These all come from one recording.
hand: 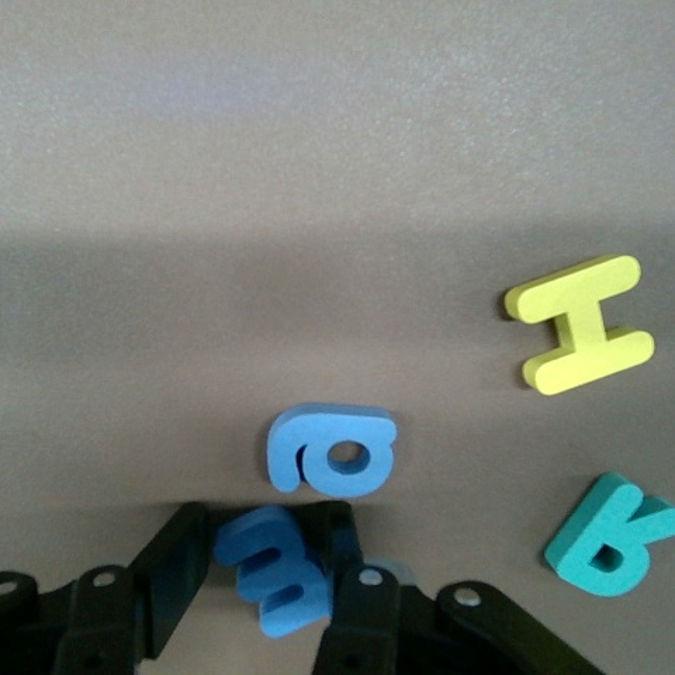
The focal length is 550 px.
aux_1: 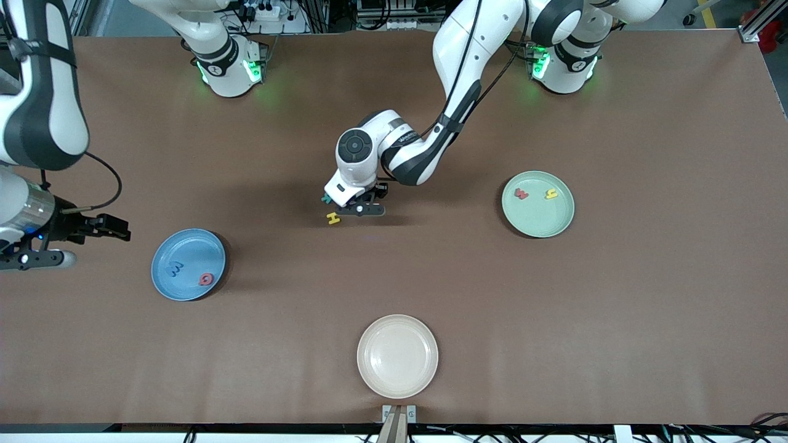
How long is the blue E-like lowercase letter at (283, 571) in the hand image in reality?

Around 37 mm.

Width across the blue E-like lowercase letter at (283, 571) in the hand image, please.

Around 23 mm.

